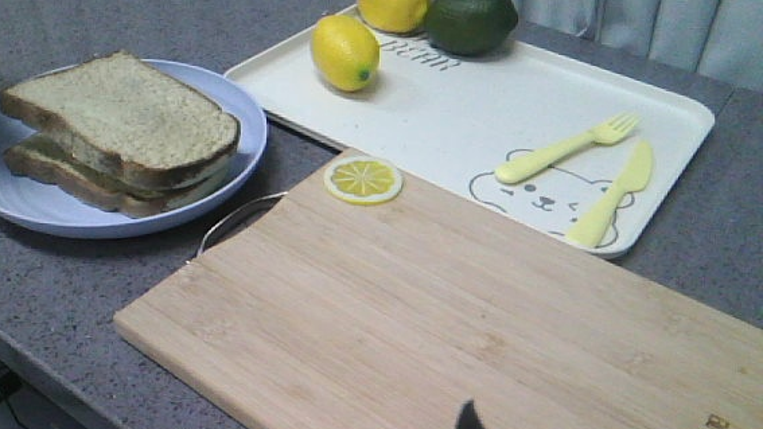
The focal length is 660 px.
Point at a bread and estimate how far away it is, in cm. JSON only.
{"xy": [119, 114], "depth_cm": 46.1}
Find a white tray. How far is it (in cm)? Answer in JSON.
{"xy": [447, 117], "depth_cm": 58.4}
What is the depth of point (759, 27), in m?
0.619
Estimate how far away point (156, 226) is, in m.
0.443
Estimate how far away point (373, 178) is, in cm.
48.7
